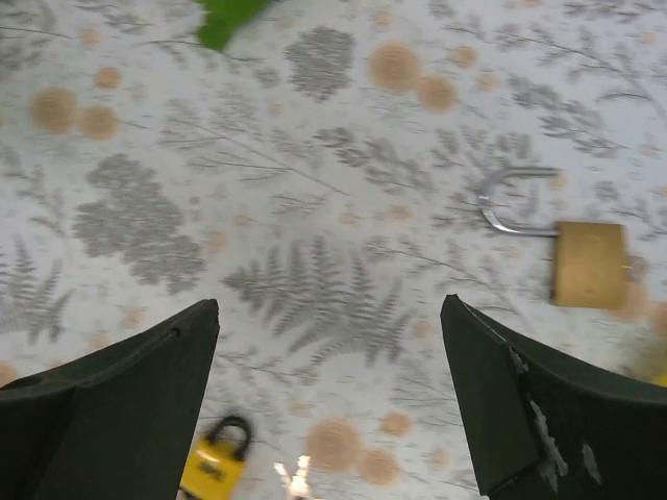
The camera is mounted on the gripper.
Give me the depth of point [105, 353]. Approx. 0.093 meters.
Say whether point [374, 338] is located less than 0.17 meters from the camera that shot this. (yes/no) No.
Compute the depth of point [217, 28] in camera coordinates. Approx. 0.333 meters.
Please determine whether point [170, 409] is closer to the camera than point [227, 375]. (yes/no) Yes.
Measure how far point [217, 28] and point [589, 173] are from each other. Approx. 0.325 meters.
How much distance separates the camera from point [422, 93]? Approx. 0.332 meters.
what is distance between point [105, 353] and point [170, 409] Approx. 0.024 meters.
